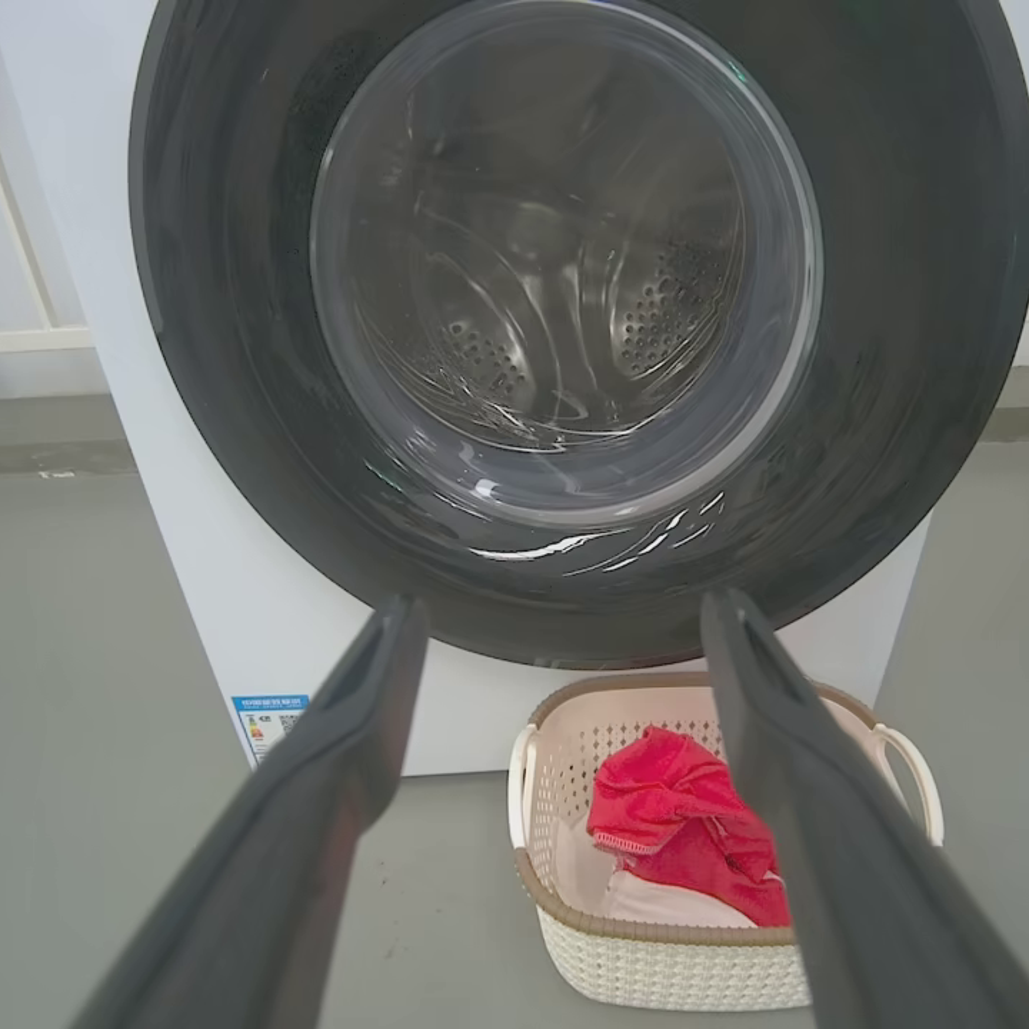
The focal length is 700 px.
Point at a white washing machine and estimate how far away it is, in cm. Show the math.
Pixel: (552, 269)
Edges: (112, 387), (999, 387)
Size in pixels = 999 - 112 = 887 px
Actual size ≈ 54.2 cm
Depth = focal length · actual size / size in pixels = 700 · 54.2 / 887 = 42.8 cm
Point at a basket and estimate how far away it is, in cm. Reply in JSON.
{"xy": [635, 962], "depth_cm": 42.2}
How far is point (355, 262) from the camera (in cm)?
44.1
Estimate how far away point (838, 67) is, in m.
0.356
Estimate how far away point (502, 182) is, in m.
0.430
